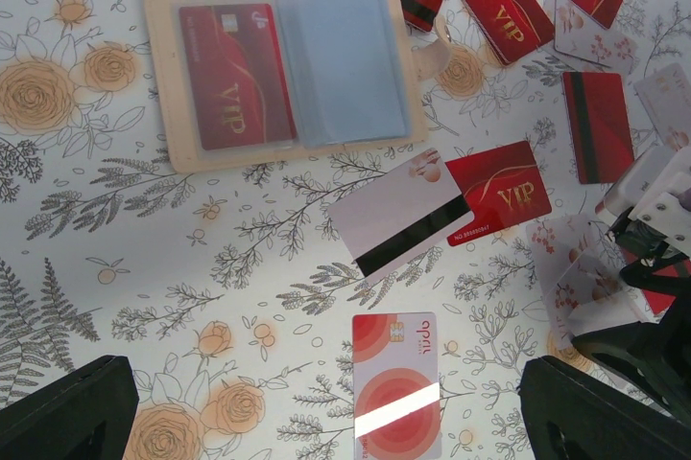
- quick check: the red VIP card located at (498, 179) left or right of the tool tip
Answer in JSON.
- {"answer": "right"}
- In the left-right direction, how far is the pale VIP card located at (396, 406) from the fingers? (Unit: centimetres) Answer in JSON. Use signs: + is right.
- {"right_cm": 4.1}
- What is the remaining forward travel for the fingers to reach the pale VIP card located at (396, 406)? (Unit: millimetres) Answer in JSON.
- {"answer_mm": 106}
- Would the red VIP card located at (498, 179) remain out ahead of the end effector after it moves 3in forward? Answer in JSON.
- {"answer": true}
